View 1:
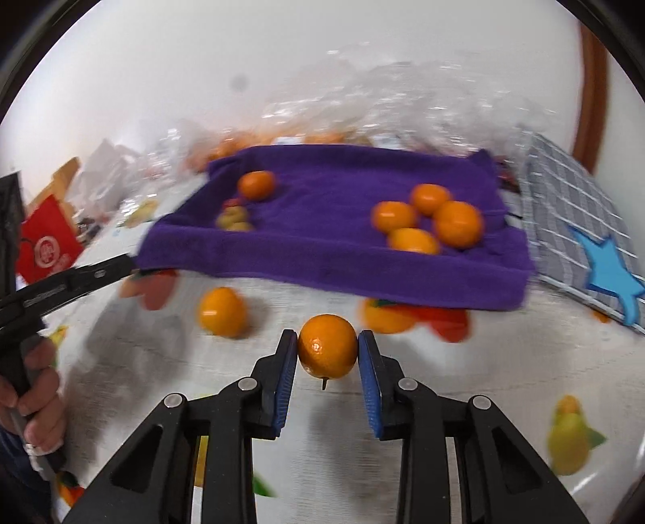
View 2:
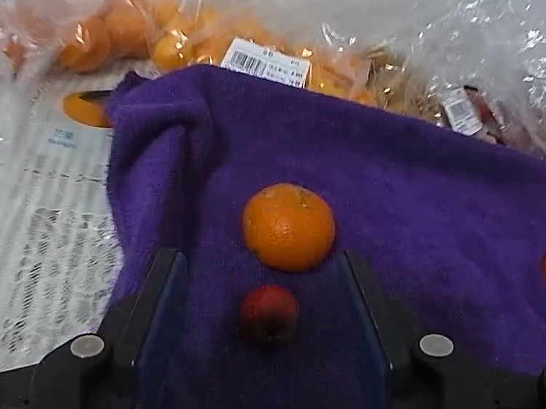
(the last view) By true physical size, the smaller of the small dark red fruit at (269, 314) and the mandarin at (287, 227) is the small dark red fruit.
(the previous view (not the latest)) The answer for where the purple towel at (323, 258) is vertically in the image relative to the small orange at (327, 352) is up.
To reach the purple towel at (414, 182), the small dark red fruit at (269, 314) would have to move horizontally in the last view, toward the right.
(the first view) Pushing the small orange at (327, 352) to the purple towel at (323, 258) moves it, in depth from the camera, farther
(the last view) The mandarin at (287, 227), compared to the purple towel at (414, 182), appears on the left side in the image.
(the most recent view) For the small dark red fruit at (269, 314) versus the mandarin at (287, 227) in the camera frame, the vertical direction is down.
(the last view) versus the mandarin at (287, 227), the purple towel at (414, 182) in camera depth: farther
